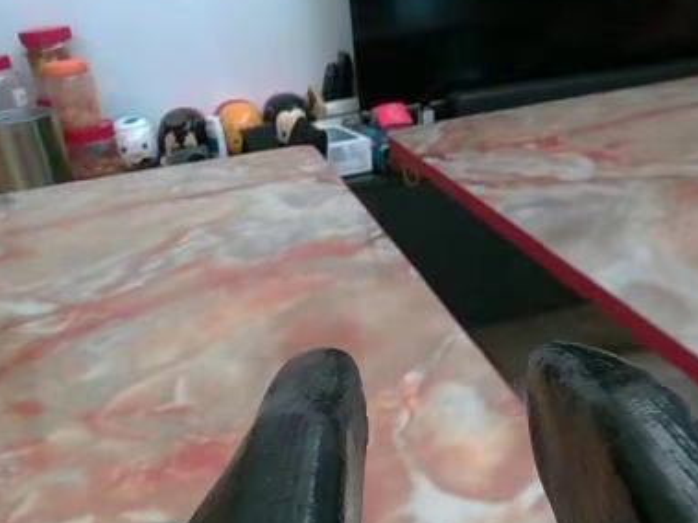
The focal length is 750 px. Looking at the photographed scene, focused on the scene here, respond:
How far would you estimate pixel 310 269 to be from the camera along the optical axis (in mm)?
574

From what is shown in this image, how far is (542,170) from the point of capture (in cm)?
73.1

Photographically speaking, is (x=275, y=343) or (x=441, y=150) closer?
(x=275, y=343)

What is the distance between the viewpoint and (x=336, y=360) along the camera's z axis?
0.312 ft

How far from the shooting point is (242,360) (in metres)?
0.456

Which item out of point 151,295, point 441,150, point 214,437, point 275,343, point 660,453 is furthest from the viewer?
point 441,150

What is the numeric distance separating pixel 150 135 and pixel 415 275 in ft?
3.702

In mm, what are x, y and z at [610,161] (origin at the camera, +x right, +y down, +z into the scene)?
(259, -99, 733)

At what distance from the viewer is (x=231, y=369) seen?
446 millimetres

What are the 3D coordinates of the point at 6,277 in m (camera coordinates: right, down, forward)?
(-0.295, 0.014, 0.636)

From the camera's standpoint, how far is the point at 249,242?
0.645 metres

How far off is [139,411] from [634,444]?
38.3cm

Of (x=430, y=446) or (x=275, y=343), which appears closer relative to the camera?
(x=430, y=446)

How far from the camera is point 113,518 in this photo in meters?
0.331

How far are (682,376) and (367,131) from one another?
41.07 inches

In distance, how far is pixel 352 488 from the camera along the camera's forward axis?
2.88 inches

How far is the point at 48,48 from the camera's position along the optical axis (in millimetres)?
1457

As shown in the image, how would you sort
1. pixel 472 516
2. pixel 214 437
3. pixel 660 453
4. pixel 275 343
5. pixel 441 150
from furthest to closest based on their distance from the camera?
pixel 441 150 → pixel 275 343 → pixel 214 437 → pixel 472 516 → pixel 660 453

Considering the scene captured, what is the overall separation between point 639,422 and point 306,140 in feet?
4.268

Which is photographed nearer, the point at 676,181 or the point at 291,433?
the point at 291,433

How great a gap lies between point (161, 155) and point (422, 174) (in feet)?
2.788

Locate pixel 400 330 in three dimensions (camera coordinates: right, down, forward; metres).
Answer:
(0.032, 0.045, 0.466)

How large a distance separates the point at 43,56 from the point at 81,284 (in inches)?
40.19
